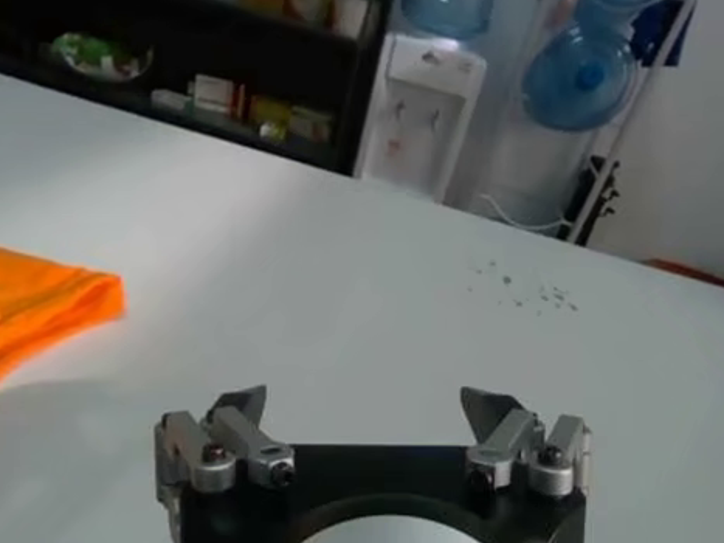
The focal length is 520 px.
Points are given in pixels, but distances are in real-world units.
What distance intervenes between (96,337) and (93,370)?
31 millimetres

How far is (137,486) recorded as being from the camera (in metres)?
0.258

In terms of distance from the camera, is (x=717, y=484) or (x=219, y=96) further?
(x=219, y=96)

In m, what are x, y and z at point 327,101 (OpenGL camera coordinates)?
(-0.126, 0.612, -1.859)

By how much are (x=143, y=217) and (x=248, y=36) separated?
61.44 inches

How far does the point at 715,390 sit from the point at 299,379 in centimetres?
37.4

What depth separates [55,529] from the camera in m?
0.230

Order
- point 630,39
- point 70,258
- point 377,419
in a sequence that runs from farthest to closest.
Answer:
point 630,39, point 70,258, point 377,419

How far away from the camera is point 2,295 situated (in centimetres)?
34.4

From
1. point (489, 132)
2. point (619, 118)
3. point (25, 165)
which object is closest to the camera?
point (25, 165)

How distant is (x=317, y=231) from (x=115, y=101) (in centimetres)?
154.0

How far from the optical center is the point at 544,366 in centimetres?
43.0

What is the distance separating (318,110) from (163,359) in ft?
5.376

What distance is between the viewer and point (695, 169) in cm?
178.9

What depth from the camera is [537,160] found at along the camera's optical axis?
73.28 inches

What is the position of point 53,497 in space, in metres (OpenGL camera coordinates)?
(-0.152, -0.111, -0.242)

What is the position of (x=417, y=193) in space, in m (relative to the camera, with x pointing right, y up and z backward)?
(0.173, 0.247, -1.634)

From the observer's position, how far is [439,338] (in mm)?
428

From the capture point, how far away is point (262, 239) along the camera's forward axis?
19.52 inches

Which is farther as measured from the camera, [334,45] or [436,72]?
[334,45]

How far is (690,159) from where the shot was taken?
1.775 meters

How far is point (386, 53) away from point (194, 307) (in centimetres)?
123.6
